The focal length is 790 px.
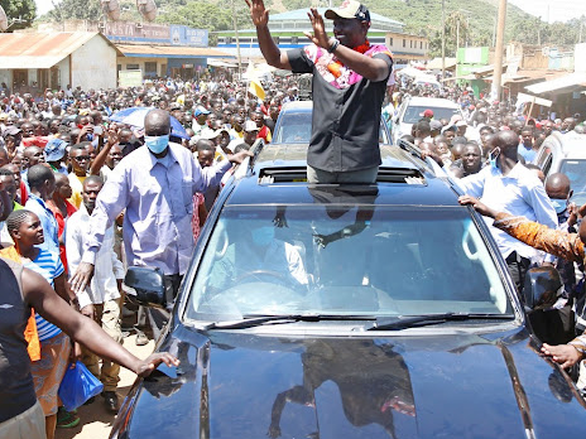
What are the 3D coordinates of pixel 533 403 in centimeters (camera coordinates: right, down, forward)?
(89, 68, 294)

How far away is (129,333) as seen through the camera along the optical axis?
8.03 meters

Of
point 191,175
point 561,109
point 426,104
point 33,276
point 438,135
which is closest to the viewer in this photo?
point 33,276

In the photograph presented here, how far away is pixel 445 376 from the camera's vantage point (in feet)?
9.95

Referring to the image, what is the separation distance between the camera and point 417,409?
2.79 m

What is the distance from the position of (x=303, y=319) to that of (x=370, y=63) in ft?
4.65

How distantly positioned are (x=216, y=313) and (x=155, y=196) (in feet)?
8.01

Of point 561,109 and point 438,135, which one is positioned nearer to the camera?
point 438,135

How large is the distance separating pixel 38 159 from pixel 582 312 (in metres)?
5.76

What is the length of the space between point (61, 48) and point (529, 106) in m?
25.9

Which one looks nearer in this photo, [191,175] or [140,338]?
[191,175]

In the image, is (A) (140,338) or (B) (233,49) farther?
(B) (233,49)

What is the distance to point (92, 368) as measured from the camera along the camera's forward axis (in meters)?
6.16

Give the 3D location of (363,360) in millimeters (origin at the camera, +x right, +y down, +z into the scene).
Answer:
(277, 558, 3136)

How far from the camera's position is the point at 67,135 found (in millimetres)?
11853

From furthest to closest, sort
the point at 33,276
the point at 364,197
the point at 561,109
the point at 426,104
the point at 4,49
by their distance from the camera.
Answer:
1. the point at 4,49
2. the point at 561,109
3. the point at 426,104
4. the point at 364,197
5. the point at 33,276

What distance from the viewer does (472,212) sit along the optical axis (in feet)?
13.3

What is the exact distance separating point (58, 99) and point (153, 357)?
98.4 feet

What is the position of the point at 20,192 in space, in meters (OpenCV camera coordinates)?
(-2.58, -0.26, 7.43)

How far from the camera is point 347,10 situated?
431cm

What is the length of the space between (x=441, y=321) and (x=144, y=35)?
56.8 meters

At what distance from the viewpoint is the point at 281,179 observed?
4634mm

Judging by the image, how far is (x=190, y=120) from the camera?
738 inches
